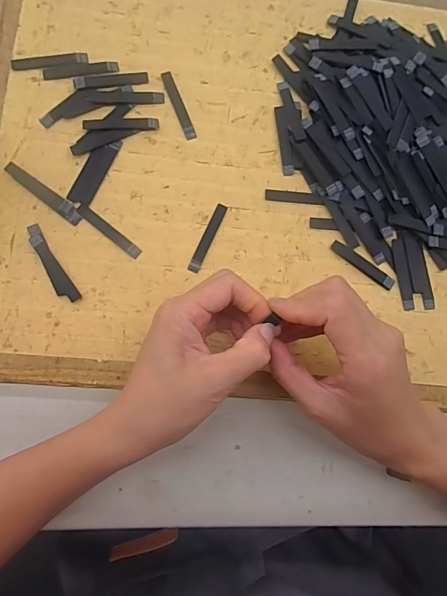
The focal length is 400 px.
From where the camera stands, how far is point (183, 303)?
0.248 m

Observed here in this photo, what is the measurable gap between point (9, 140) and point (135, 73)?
117 mm

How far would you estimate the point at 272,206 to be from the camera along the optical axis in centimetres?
33.8

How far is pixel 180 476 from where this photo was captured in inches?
12.22

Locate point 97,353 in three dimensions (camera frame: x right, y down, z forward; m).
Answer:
(-0.096, 0.042, 0.305)

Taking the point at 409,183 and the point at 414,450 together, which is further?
the point at 409,183

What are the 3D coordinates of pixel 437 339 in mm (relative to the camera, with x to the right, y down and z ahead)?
(178, 34, 336)

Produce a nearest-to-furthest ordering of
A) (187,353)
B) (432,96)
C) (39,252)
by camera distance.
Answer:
(187,353) → (39,252) → (432,96)

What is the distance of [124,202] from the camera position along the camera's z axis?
32.6 cm

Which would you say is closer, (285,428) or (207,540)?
(285,428)

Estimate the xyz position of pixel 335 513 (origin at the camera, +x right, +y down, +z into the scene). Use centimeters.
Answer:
(8.8, 17.0, 31.8)

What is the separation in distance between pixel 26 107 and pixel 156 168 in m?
0.116

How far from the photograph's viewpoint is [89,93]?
33.2 cm

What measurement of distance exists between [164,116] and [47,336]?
0.666ft

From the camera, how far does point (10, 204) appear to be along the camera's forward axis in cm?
31.6

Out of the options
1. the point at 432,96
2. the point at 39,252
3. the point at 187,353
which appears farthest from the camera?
the point at 432,96

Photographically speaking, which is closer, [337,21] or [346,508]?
[346,508]

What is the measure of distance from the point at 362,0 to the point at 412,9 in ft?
0.159

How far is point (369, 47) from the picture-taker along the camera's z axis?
0.358 meters

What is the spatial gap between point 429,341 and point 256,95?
0.255 m

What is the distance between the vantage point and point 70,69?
1.101 ft

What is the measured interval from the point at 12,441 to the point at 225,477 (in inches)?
6.60

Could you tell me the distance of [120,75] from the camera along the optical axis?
1.110 ft
